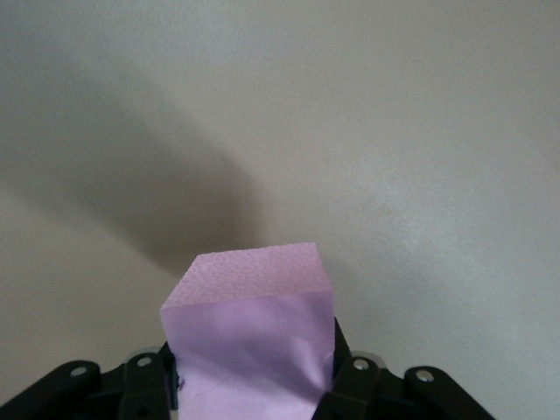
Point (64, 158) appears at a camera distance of 8 in.
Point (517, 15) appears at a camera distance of 8 in.
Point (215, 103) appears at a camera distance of 8 in.
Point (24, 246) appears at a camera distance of 9 in.
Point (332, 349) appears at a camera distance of 5 in.
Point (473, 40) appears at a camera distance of 8 in.
